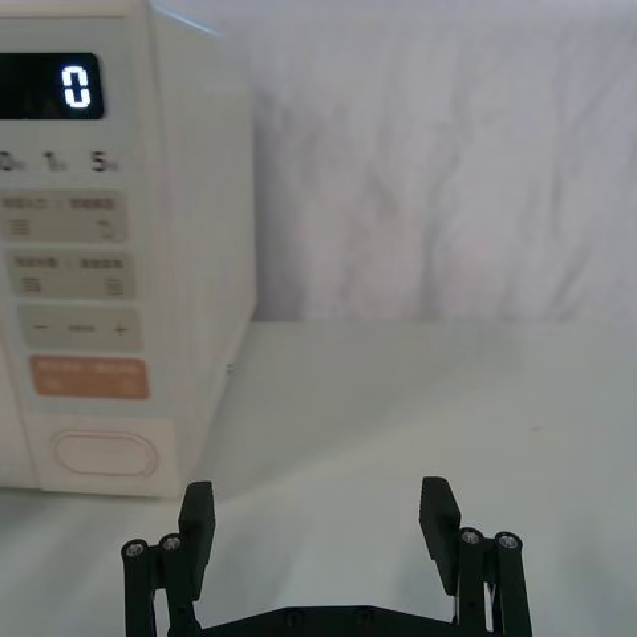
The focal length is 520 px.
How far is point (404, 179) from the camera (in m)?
0.55
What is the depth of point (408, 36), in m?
0.50
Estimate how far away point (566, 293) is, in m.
0.59
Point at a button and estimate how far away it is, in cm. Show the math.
Pixel: (106, 453)
Edges: (53, 451), (156, 456)
Size in pixels = √((156 − 53)² + (456 − 451)²) = 103 px
Real size ≈ 5.6 cm
Depth = focal length × real size ÷ size in pixels = 520 × 5.6 ÷ 103 = 28.3 cm
